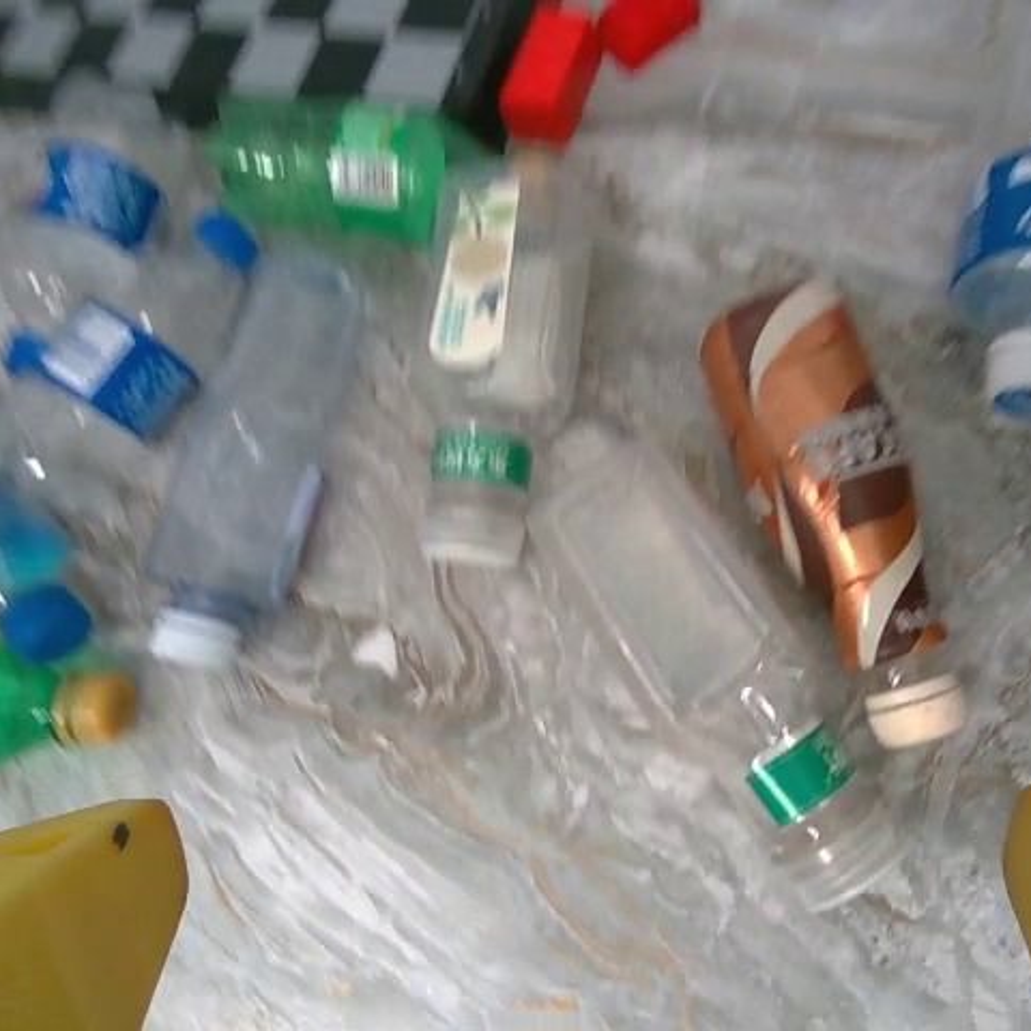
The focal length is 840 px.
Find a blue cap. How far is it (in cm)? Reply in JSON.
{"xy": [46, 621], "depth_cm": 34.6}
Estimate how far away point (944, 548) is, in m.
0.32
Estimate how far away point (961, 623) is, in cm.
31.1
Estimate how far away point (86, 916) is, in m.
0.08
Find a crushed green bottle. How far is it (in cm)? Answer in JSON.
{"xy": [355, 166], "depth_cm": 36.8}
